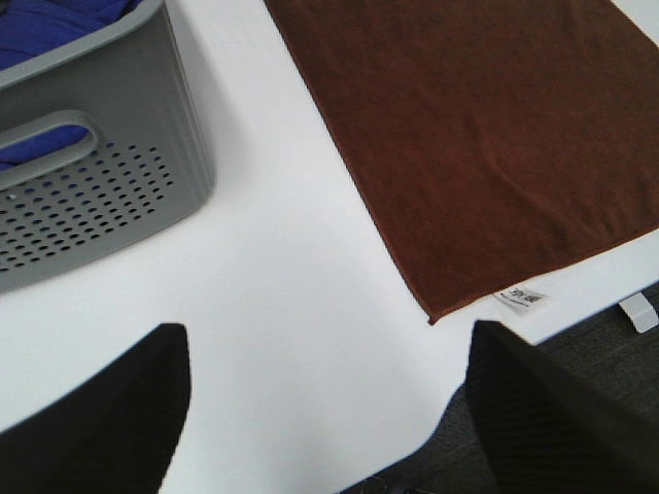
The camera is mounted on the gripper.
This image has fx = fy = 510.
left or right from the fingertips to the tag at (522, 301): right
sideways offset of the towel at (484, 134) from fingertips (metres): 0.145 to the right
fingertip-to-basket at (94, 195) lateral offset (metres): 0.144 to the left
